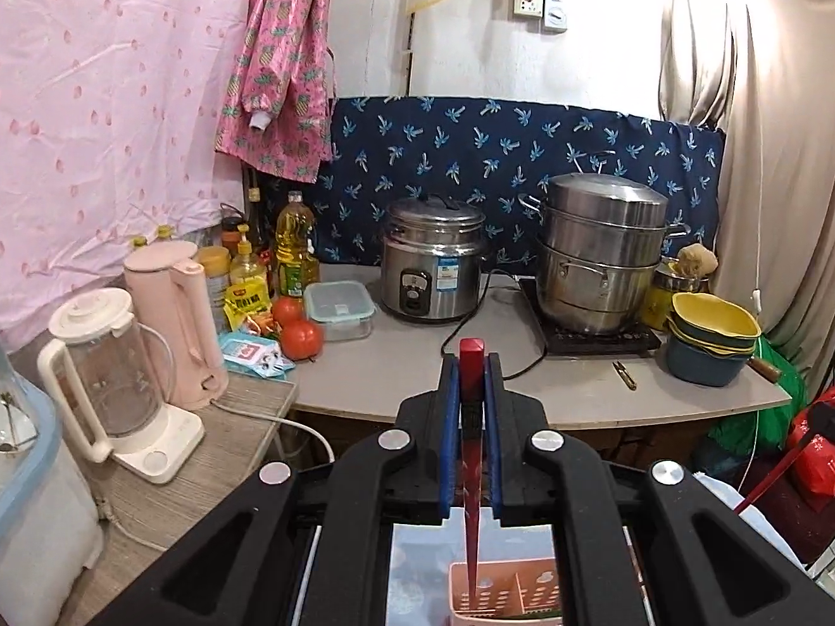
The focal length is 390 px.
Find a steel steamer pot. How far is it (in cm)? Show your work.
Pixel: (433, 236)
Edge pixels: (382, 253), (482, 261)
Size in the image = √((482 − 382)² + (261 − 253)²) = 100 px
Actual size ≈ 22.7 cm
Depth = focal length × actual size ÷ size in the image = 390 × 22.7 ÷ 100 = 88.5 cm
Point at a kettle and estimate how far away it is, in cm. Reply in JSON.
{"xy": [166, 284], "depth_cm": 41.1}
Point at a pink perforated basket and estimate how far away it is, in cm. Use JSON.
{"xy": [510, 587], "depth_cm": 27.6}
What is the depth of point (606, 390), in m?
0.703
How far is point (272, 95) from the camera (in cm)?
76.9
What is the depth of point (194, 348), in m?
0.454
